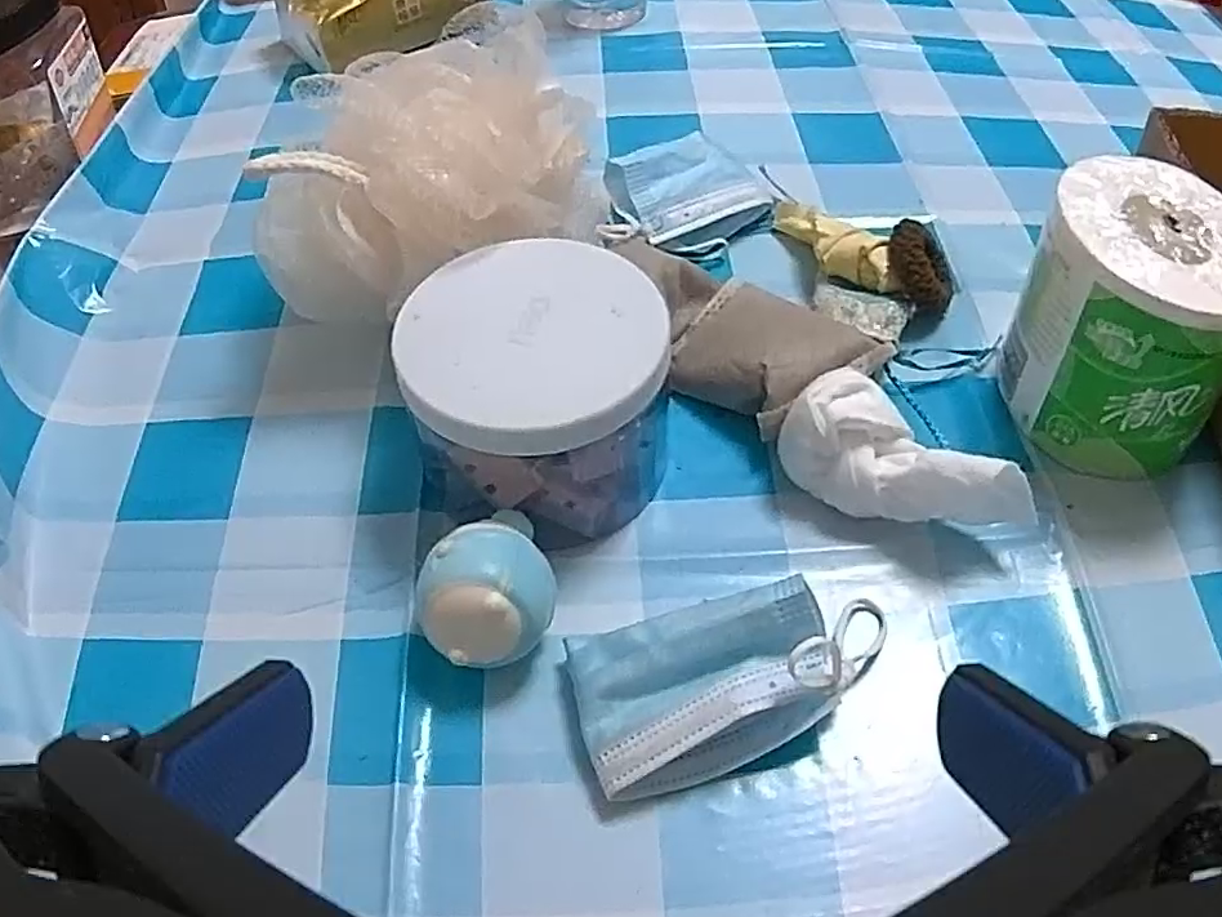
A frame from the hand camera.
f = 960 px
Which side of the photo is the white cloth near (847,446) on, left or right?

Right

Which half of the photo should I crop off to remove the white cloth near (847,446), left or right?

Right

